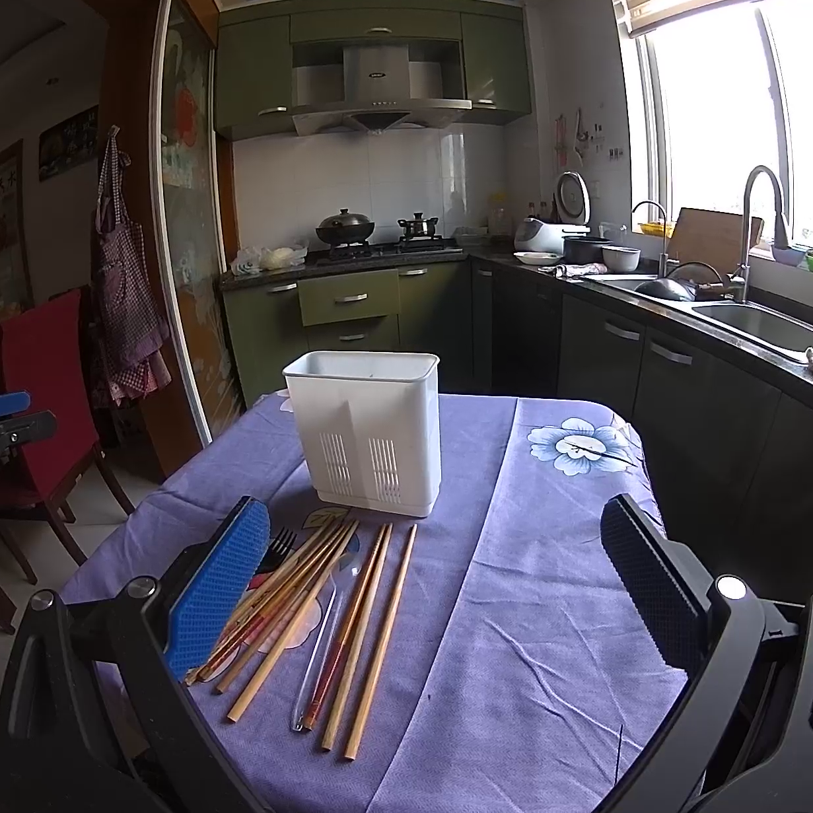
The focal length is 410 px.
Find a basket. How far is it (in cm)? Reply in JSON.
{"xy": [364, 409], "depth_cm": 35.7}
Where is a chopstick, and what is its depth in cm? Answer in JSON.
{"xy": [397, 590], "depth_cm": 31.5}
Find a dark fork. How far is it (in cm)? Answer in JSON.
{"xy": [280, 546], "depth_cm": 36.5}
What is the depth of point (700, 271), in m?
1.091
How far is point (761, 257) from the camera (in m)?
0.898
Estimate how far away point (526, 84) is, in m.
1.805
